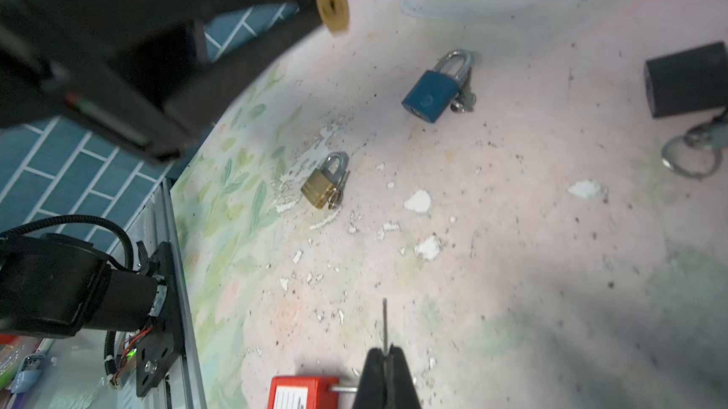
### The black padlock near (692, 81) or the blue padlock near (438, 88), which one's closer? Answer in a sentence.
Between the blue padlock near (438, 88) and the black padlock near (692, 81), the one that comes first in depth is the black padlock.

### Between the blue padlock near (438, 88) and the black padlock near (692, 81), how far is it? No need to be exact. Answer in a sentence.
Measured in 3D, the distance from the black padlock near (692, 81) to the blue padlock near (438, 88) is 14 cm.

